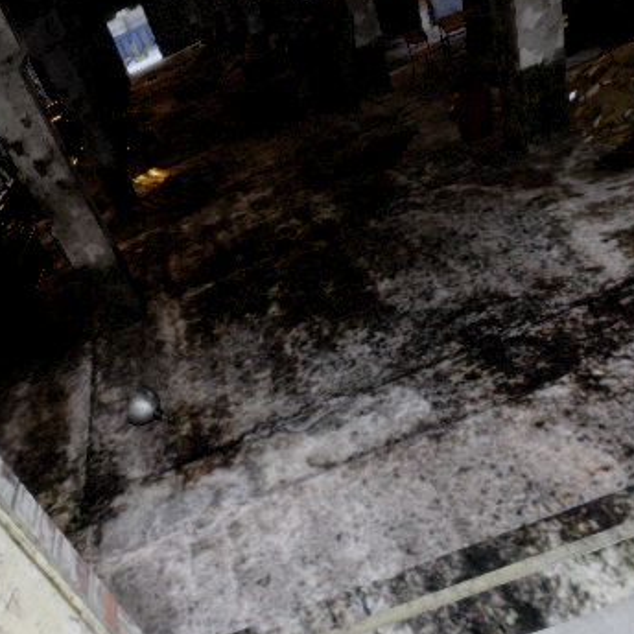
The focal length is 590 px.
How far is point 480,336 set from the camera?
18.2 ft

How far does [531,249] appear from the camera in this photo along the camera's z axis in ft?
21.5

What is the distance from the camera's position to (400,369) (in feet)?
17.9

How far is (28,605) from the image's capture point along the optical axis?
232 cm

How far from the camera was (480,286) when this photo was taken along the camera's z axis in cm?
624

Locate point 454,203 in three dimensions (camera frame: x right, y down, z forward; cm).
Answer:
(163, -136, 803)

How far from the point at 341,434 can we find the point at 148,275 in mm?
5542

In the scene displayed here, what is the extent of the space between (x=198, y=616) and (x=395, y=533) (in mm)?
1450

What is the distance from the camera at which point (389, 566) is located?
3.74m

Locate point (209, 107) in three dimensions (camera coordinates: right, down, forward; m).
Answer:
(-3.74, -6.85, 20.28)

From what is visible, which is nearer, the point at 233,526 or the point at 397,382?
the point at 233,526

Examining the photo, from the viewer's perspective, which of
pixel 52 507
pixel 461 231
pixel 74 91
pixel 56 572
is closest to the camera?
pixel 56 572

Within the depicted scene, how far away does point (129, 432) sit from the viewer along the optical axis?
19.0 ft

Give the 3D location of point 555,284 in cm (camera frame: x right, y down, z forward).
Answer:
(210, -24, 590)

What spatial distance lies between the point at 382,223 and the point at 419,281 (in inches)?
69.0

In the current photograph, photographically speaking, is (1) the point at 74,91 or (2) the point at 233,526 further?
(1) the point at 74,91

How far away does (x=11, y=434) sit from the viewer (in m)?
6.43

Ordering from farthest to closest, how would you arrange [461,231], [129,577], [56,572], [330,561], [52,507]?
[461,231]
[52,507]
[129,577]
[330,561]
[56,572]

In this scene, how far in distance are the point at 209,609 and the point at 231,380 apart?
2.67 metres

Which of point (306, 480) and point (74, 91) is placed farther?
point (74, 91)

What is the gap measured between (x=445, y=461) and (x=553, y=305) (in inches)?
79.4

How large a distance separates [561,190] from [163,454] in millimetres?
5341

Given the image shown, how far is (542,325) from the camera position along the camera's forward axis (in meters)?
5.44
